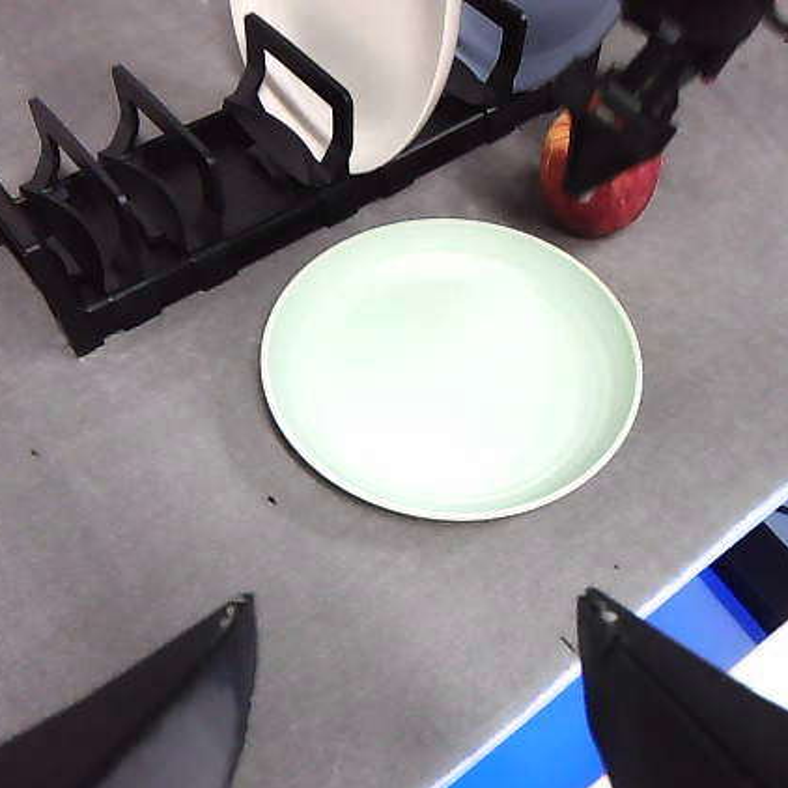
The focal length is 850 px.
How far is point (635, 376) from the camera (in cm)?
44.6
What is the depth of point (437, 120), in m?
0.567
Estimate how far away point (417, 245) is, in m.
0.502
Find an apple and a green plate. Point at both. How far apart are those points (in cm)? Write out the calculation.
Apple: pixel (611, 206), depth ~ 50.2 cm
Green plate: pixel (452, 368), depth ~ 47.0 cm
Gap in the image plane ~ 13.7 cm
Depth gap = 50.2 - 47.0 = 3.2 cm
Total distance = sqrt(gap in the image plane**2 + depth gap**2) = sqrt(13.7**2 + 3.2**2) = 14.1 cm
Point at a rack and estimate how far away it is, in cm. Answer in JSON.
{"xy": [157, 219], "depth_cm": 50.7}
